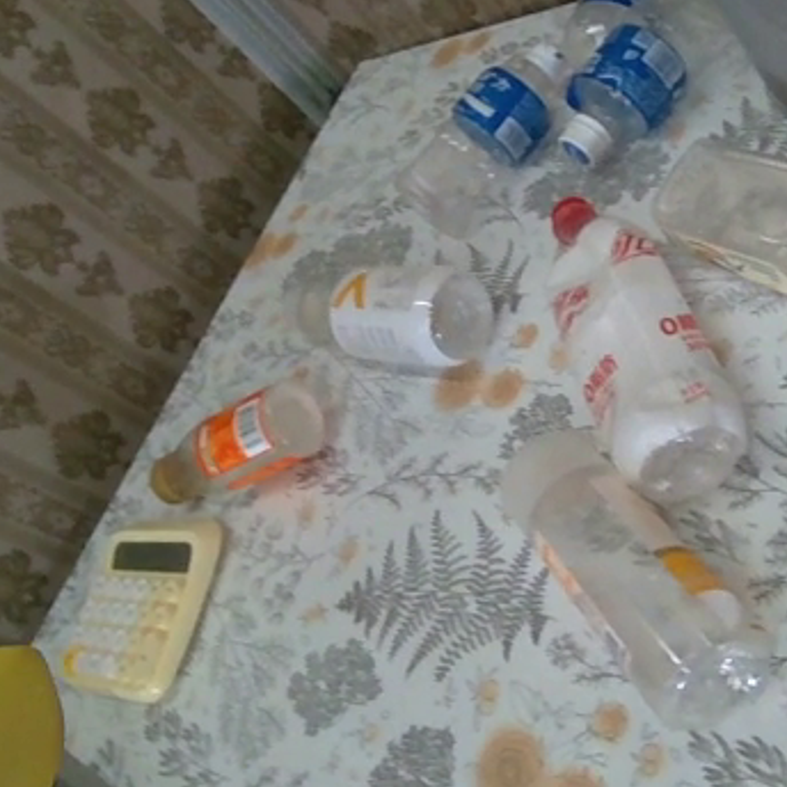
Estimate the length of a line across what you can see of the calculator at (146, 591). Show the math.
Actual span: about 12.3 cm
Edges: (109, 693), (172, 523)
Span in pixels = sqrt((172 - 109)^2 + (693 - 523)^2) = 181 px
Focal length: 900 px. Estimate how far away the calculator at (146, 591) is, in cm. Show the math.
Depth = focal length * actual span / span in pixels = 900 * 12.3 / 181 = 61.2 cm
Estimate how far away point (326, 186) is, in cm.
87.2
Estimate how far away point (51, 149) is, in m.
0.810
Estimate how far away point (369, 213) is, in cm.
79.1
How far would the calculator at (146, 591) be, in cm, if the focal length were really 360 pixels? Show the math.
Depth = focal length * actual span / span in pixels = 360 * 12.3 / 181 = 24.5 cm
